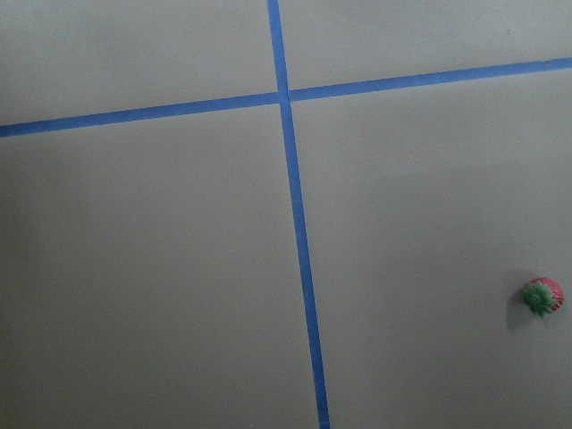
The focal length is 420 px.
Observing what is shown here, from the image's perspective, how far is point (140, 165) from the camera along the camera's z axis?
36.9cm

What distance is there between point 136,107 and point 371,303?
274 mm

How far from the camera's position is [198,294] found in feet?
1.232

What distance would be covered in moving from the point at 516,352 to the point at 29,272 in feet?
1.475

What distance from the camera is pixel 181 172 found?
14.58 inches

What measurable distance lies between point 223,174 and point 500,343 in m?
0.297

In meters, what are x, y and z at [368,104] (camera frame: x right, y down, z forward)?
(0.073, -0.100, 0.370)

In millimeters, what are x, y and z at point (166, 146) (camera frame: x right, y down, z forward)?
(-106, -63, 369)

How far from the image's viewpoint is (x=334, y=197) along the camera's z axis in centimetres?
37.4

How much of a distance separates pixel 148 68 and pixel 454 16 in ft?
0.901

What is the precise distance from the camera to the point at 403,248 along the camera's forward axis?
37.7 cm

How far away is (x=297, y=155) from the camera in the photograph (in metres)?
0.371

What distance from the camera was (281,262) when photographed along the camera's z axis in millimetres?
375

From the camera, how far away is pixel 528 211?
0.377 m

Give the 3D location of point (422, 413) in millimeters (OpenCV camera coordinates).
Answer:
(126, 182, 384)

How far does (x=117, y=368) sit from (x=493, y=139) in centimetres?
39.8

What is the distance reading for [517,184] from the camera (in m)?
0.376

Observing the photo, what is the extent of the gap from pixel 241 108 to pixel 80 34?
155mm
